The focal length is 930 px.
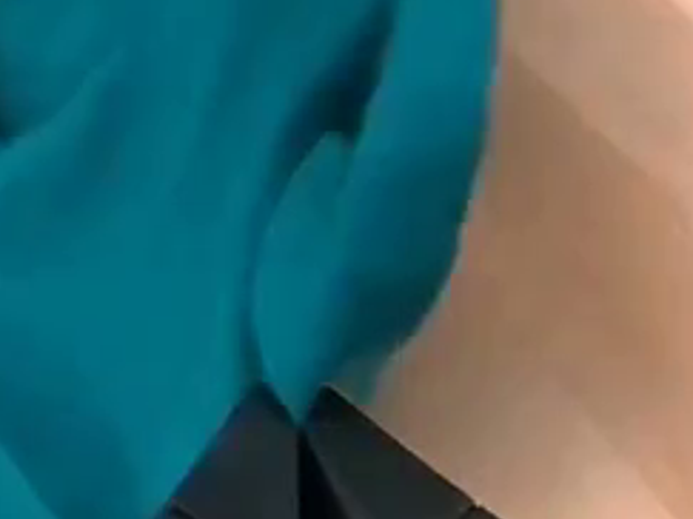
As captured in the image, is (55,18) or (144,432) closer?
(144,432)

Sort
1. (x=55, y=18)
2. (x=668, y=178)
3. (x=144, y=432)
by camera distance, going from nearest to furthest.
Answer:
1. (x=668, y=178)
2. (x=144, y=432)
3. (x=55, y=18)

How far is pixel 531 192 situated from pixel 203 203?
0.295 feet

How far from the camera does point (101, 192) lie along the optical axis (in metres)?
0.281

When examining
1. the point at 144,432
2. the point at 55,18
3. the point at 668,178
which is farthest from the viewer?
the point at 55,18

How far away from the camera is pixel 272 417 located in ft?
0.311

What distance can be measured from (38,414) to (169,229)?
0.074 m

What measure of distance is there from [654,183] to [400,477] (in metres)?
0.167

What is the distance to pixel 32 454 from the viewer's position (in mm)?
281

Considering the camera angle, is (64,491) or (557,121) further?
(64,491)

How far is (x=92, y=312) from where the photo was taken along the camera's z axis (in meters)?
0.280

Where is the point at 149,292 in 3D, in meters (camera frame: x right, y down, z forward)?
(-0.059, 0.010, 0.274)

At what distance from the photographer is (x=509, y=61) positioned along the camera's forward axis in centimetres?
25.0

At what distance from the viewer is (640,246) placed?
231 mm

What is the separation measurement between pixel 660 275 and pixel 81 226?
166 millimetres

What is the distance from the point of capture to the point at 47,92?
319mm

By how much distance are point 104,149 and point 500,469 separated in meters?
0.148

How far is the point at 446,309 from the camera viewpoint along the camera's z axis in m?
0.252

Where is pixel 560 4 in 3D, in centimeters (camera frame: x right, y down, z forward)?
(5.3, -6.4, 24.5)

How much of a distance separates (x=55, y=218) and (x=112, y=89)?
0.044 meters

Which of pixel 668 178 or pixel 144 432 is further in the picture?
pixel 144 432

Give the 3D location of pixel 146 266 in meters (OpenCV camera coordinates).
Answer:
(-0.060, 0.002, 0.275)

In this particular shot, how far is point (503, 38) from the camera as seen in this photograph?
251 mm
